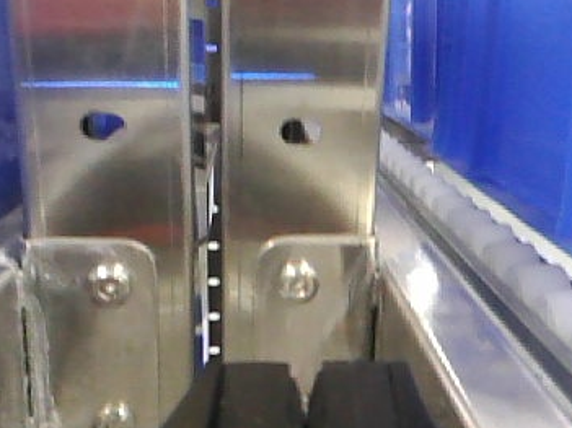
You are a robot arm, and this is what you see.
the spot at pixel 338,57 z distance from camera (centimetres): 23
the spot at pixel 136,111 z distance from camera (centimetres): 23
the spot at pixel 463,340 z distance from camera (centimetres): 21
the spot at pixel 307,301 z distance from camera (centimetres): 26
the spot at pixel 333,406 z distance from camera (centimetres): 10
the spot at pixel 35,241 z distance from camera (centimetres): 24
